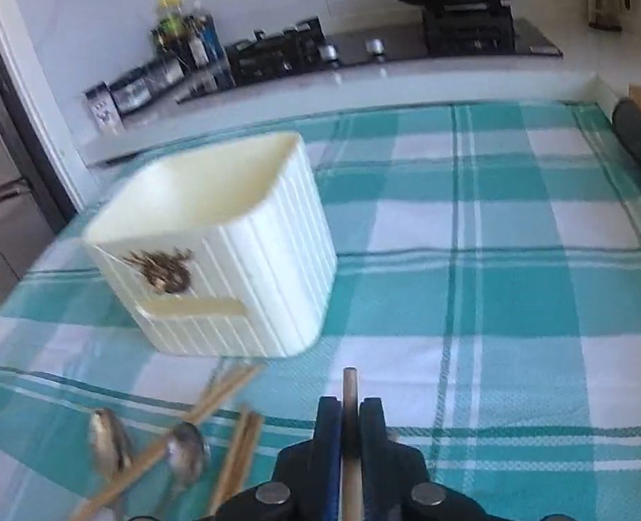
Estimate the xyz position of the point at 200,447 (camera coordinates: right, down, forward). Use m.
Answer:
(-0.078, 0.118, 0.247)

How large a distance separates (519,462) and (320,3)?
3.923 feet

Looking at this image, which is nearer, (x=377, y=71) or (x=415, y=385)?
(x=415, y=385)

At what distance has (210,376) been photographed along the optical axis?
12.45 inches

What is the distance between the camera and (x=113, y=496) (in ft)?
0.795

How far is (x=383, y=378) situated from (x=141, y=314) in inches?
7.46

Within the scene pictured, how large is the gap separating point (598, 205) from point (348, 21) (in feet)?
3.158

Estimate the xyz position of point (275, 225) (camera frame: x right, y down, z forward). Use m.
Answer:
(-0.028, -0.021, 0.258)

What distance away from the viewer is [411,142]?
0.534 meters

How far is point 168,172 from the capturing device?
36.3 cm

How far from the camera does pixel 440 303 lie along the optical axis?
12.40 inches

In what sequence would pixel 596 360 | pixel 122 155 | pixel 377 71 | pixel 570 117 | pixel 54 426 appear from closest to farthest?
pixel 596 360 < pixel 54 426 < pixel 570 117 < pixel 377 71 < pixel 122 155

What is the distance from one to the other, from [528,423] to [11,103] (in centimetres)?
104.0

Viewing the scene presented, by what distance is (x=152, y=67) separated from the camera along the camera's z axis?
0.936 m

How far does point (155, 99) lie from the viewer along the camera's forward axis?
3.088ft

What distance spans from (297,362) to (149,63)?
3.064 feet

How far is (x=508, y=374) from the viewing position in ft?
0.827

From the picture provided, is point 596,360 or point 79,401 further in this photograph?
point 79,401

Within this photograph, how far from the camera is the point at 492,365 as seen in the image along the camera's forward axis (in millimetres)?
260

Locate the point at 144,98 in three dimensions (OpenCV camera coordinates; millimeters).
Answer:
(-425, -393, 916)

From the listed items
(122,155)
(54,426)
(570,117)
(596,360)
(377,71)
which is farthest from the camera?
(122,155)

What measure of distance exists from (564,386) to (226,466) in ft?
0.736
